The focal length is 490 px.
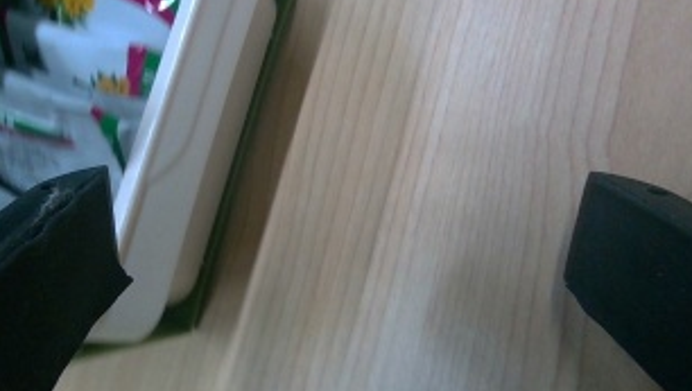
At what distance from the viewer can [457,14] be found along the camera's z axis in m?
0.147

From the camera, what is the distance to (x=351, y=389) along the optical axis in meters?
0.138

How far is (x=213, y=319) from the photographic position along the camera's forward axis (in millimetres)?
175

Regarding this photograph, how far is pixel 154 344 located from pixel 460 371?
4.88 inches

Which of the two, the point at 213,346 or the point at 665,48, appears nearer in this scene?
the point at 665,48

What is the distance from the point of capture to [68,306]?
2.87 inches

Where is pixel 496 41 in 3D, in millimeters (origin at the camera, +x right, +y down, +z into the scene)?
(41, -42, 138)

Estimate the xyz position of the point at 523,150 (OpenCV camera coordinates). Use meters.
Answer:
(0.044, -0.011, 0.127)

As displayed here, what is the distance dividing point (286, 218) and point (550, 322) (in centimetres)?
8.6

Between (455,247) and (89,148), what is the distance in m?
0.101

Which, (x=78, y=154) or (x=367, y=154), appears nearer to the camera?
(x=78, y=154)

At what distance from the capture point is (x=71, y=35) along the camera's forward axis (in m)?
0.135

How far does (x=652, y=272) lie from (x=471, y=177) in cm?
5.8

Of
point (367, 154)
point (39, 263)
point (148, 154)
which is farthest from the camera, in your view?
point (367, 154)

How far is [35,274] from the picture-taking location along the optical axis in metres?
0.065

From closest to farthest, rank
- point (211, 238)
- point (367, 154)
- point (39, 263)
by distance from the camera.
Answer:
point (39, 263), point (367, 154), point (211, 238)

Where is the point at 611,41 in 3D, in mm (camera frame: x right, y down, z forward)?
(62, -37, 121)

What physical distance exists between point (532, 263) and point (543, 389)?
0.027 m

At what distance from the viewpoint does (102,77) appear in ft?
0.445

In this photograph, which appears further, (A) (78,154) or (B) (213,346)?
(B) (213,346)

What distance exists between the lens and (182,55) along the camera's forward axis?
0.377ft

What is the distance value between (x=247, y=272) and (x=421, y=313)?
0.219 feet

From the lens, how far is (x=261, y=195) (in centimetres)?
17.6
